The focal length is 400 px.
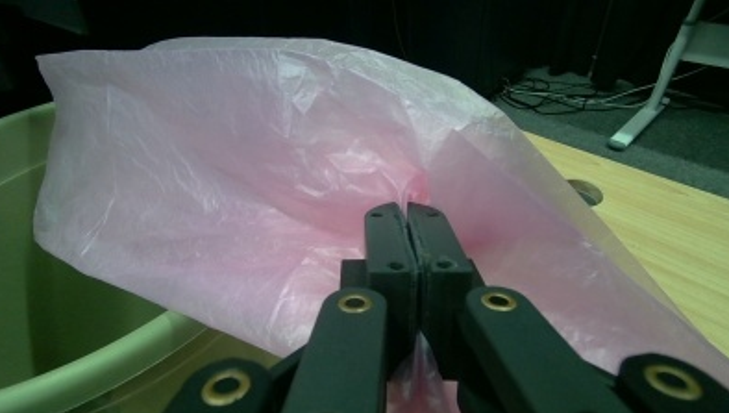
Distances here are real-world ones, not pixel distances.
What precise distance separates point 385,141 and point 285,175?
0.038 m

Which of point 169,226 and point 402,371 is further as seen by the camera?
point 169,226

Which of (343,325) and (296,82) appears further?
(296,82)

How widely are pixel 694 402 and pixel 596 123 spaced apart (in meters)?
1.996

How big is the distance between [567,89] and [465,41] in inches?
26.64

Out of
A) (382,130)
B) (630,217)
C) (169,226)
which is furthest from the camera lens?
(630,217)

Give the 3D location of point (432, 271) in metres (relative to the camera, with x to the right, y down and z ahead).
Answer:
(0.013, 0.012, 0.076)

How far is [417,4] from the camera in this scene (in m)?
1.581

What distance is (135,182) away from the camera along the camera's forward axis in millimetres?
167

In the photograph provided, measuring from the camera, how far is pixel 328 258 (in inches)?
5.11

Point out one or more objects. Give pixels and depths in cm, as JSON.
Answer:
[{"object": "pink plastic bag", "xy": [234, 171], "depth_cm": 15.5}, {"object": "olive-green bin", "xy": [30, 291], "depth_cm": 24.5}]

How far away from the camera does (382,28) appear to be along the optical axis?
1.667 meters

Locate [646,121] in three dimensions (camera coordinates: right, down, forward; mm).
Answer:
(1170, -353, 1648)

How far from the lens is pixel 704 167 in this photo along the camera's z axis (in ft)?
4.802

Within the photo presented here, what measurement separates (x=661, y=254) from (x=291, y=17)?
4.906 ft

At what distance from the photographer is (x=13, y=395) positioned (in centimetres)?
11.5

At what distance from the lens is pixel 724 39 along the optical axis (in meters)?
1.493

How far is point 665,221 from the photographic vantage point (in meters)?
0.405
